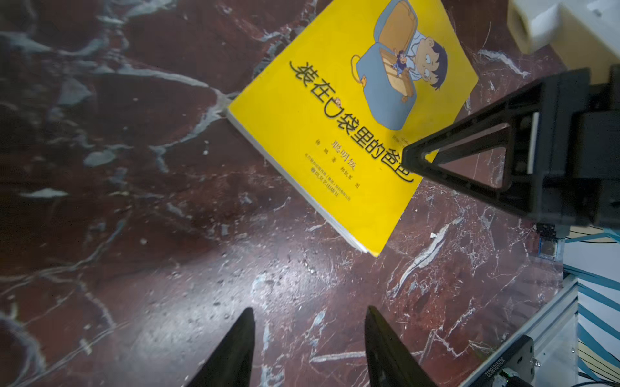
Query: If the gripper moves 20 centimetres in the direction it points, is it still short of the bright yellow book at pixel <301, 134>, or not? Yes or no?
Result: no
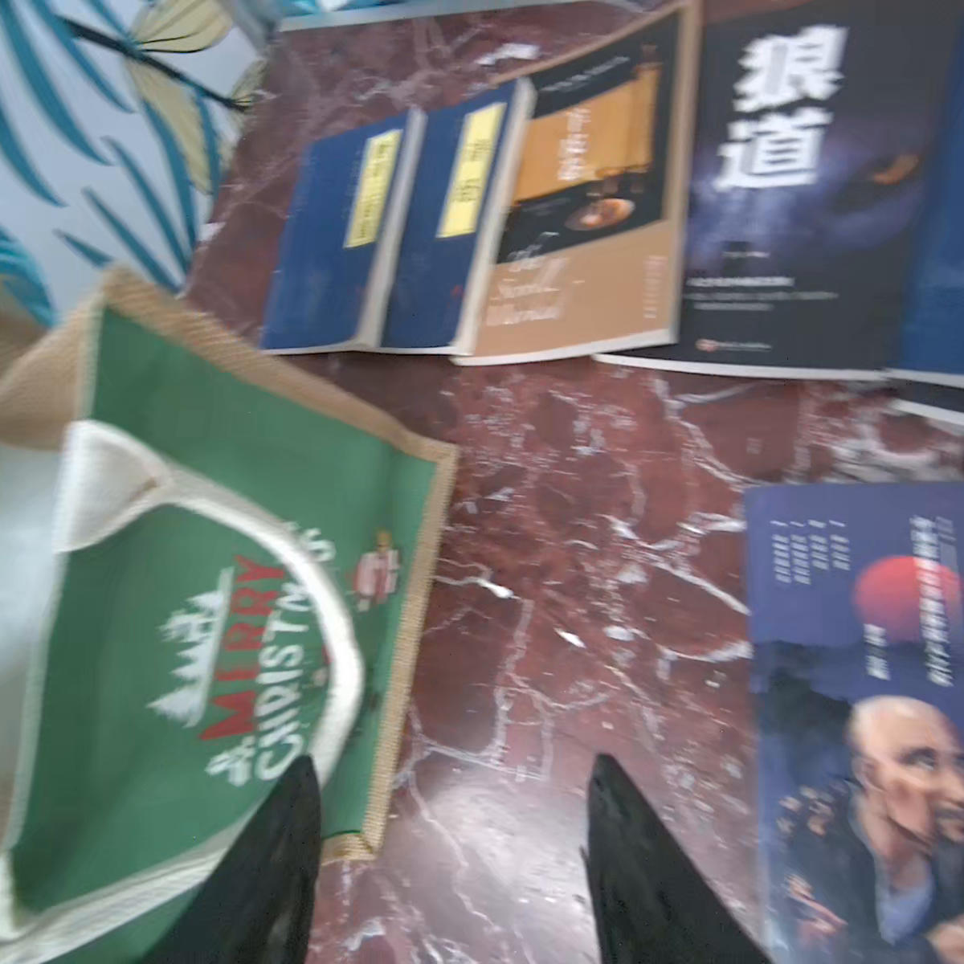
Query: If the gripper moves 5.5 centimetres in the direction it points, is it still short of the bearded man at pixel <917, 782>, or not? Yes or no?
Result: yes
